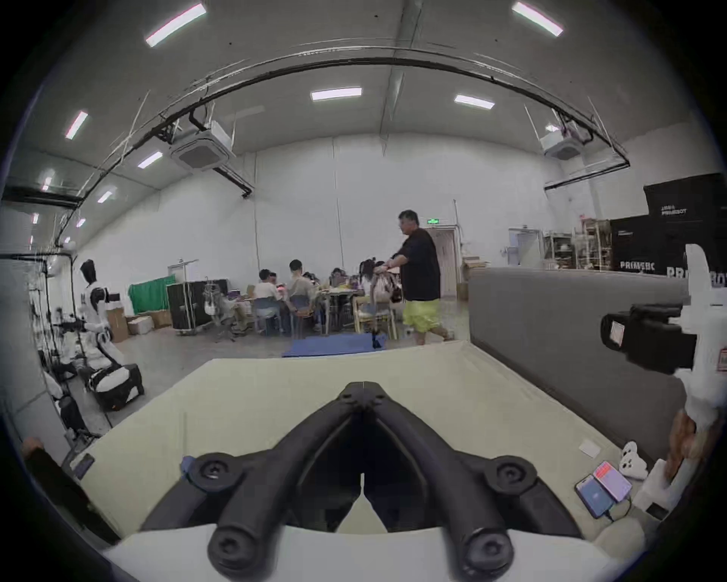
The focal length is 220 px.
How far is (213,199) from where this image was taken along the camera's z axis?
563.3cm

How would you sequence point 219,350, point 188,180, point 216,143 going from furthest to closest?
point 188,180 > point 219,350 > point 216,143

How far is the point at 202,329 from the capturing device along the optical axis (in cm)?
471.7

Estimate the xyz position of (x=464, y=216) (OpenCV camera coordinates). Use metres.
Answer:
(3.173, -2.370, 6.062)

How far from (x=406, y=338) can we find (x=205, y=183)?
7959mm

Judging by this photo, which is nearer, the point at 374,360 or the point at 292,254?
the point at 374,360

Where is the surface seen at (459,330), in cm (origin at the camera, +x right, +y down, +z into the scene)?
(154.8, 62.0, 324.9)

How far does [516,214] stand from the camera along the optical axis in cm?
612.6

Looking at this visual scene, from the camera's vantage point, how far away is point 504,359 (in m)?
0.971

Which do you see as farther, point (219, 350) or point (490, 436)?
point (219, 350)

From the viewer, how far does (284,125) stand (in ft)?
15.161

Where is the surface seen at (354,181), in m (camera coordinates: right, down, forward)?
(-0.270, -3.269, 5.823)

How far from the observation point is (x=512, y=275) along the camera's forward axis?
0.882 m

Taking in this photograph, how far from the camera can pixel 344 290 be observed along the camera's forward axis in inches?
150.70

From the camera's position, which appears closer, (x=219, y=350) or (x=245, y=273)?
(x=219, y=350)

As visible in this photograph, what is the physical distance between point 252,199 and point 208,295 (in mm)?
3861

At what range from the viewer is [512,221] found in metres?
6.151

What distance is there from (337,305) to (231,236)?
169.80 inches

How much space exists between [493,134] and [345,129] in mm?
5060

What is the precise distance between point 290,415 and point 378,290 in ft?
7.751

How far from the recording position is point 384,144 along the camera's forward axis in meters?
5.437

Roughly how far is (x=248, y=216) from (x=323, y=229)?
2.477 metres

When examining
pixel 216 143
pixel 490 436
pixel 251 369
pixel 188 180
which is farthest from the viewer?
pixel 188 180
